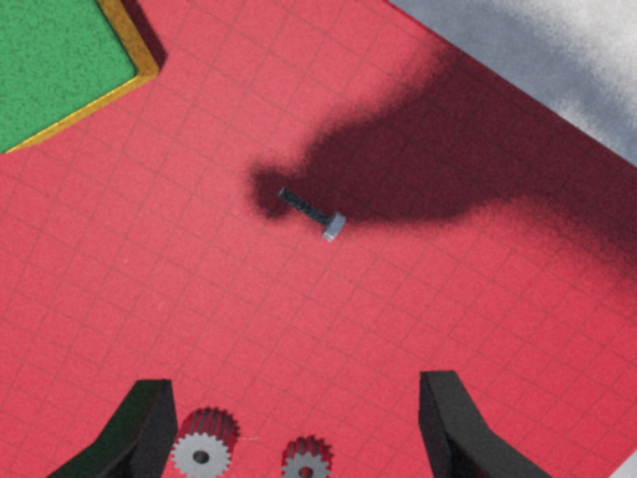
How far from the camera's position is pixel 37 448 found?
30.1 centimetres

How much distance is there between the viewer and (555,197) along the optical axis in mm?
250

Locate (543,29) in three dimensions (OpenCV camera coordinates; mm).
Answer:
(389, -364, 891)

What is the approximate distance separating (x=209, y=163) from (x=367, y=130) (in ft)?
0.253

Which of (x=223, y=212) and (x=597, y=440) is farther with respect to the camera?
(x=597, y=440)

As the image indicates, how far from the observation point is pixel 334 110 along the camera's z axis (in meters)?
0.238

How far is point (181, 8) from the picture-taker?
22.5cm

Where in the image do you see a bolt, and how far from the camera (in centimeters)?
(315, 214), 24.4 centimeters

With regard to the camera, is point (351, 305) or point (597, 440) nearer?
point (351, 305)

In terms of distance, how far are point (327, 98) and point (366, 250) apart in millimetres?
77

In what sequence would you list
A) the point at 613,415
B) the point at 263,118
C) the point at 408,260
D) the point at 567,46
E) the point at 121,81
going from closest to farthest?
1. the point at 121,81
2. the point at 263,118
3. the point at 408,260
4. the point at 613,415
5. the point at 567,46

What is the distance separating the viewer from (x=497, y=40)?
2.945 ft

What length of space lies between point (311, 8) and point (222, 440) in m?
0.219

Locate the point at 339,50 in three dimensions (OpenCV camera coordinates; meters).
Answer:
(0.009, -0.084, 0.230)

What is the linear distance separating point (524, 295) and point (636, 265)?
5.7 centimetres

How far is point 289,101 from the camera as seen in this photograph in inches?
9.33

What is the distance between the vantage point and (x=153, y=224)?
25.7 centimetres

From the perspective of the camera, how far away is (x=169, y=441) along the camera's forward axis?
5.10 inches

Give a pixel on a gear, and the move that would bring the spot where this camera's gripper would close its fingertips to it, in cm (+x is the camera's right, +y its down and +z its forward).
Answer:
[204, 445], offset (-5.5, 6.8, 14.0)
